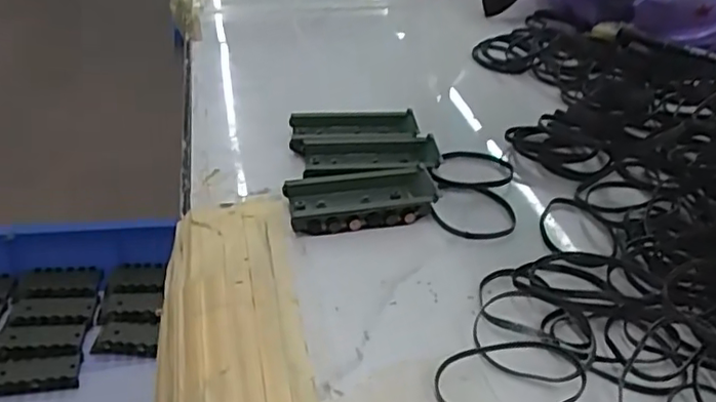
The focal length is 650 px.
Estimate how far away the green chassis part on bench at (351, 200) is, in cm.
44.0
